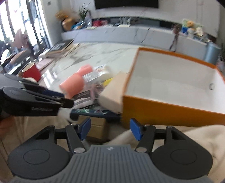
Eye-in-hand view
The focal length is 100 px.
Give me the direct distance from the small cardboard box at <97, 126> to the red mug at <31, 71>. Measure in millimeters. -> Roughly 465 millimeters
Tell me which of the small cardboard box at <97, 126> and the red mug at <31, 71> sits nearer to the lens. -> The small cardboard box
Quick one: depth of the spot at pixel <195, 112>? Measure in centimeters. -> Roughly 13.6 centimeters
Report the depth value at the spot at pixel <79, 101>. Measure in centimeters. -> Roughly 30.4 centimeters
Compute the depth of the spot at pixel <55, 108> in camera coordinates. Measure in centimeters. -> Roughly 12.7 centimeters
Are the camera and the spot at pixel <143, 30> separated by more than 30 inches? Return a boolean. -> True
